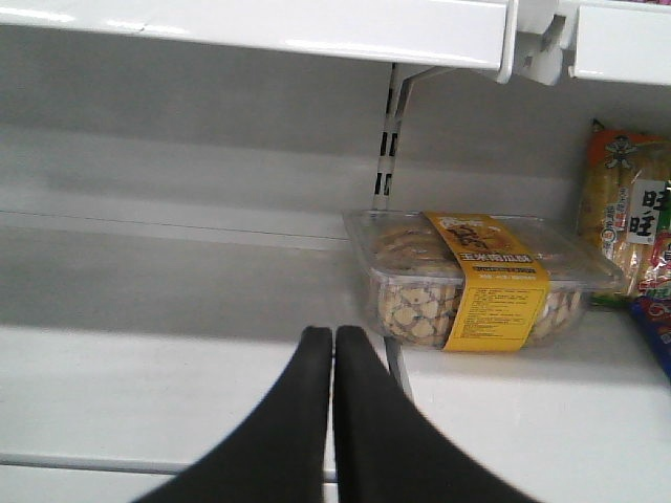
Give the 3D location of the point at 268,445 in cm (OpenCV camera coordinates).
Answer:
(-1.0, 2.9, 7.2)

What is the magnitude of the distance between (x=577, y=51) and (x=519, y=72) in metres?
0.056

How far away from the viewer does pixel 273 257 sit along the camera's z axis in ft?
2.047

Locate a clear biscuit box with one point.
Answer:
(472,277)

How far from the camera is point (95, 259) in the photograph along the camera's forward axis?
0.584 m

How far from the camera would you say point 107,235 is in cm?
63.7

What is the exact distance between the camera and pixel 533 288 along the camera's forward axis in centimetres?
44.1

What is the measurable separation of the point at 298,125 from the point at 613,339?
1.316 feet

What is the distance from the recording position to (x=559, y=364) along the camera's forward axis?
0.483m

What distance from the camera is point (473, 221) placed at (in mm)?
541

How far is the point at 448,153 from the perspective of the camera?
615 mm

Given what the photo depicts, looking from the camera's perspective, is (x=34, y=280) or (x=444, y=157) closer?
(x=34, y=280)

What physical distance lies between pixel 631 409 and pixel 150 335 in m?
0.412

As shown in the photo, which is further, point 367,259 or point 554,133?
point 554,133

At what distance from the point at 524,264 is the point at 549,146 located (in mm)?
222

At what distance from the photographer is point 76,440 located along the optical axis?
1.175 ft

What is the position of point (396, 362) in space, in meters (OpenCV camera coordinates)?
(0.051, 0.111, 0.464)

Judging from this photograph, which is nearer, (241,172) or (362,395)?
(362,395)
